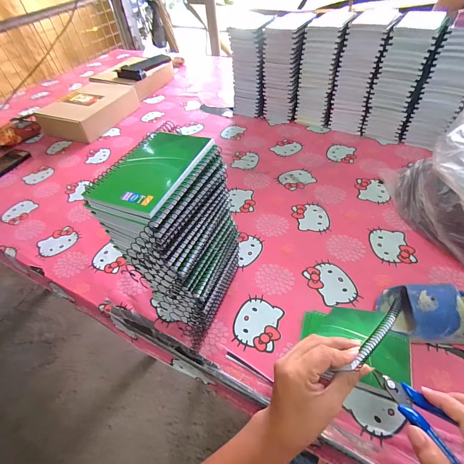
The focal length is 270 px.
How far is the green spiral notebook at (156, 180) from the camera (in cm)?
29.4
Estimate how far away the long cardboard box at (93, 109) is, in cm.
92.4
